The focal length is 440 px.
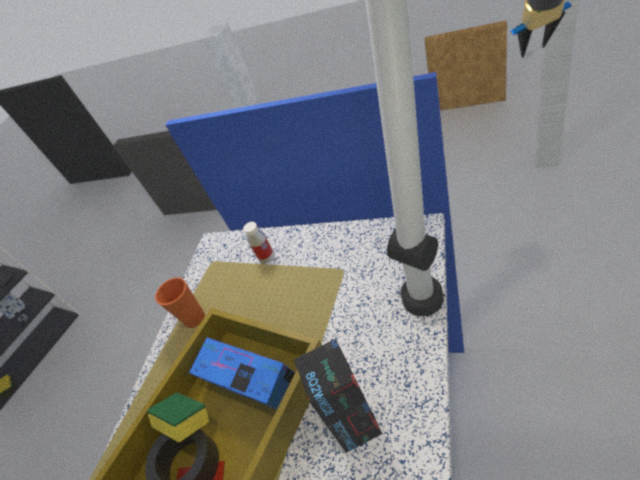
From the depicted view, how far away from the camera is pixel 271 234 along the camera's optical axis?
1135mm

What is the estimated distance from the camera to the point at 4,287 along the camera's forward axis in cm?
215.3

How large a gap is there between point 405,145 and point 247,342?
0.537 metres

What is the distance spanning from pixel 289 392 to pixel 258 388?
0.061 m

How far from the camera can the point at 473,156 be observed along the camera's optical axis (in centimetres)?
244.4

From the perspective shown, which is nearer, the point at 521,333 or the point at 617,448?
the point at 617,448

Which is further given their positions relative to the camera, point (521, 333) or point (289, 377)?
point (521, 333)

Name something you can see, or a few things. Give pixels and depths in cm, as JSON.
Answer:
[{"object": "cup", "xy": [183, 304], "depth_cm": 93.1}, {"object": "sponge", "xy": [178, 416], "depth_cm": 73.4}]

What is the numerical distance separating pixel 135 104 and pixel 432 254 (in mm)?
4343

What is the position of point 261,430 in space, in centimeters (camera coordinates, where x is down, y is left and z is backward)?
(33.8, 10.4, -78.2)

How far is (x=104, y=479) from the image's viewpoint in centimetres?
73.2

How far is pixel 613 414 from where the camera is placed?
142.0cm

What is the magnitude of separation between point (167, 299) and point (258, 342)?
0.756 feet

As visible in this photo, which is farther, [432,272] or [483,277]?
[483,277]

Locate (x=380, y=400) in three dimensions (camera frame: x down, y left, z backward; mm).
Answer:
(277, -105, -762)

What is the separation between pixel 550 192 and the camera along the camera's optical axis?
2116mm

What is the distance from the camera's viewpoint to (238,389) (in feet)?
2.540

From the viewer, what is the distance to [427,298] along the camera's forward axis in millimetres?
833
